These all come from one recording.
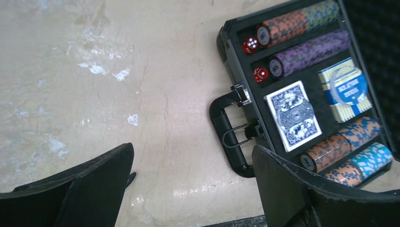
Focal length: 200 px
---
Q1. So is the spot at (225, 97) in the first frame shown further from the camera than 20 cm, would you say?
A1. Yep.

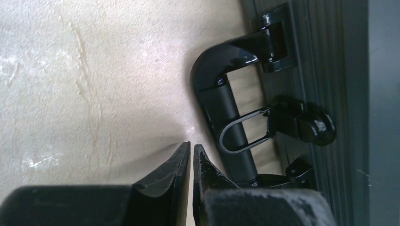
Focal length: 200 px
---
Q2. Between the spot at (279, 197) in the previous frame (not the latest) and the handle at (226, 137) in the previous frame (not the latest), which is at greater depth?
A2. The handle at (226, 137) in the previous frame (not the latest).

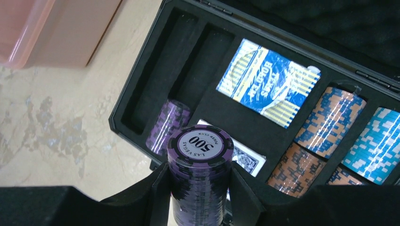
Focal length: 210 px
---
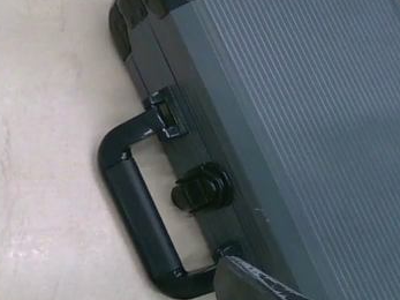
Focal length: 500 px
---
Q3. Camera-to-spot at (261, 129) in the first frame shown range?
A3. 30.1 cm.

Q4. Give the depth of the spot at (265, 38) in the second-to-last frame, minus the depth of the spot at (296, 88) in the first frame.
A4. -7.6 cm.

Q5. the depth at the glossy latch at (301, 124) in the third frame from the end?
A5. 13.4 cm.

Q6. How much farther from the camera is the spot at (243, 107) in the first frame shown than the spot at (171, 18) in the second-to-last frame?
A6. 6.5 cm.

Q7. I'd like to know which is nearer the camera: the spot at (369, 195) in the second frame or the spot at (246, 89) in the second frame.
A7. The spot at (369, 195) in the second frame.

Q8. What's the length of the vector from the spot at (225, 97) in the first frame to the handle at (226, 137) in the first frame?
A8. 6.3 cm.

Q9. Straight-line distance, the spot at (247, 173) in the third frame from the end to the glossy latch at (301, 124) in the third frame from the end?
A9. 6.2 cm.

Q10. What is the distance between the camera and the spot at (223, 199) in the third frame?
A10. 12.9 cm.

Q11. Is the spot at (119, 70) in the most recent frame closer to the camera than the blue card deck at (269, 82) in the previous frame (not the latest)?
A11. Nope.

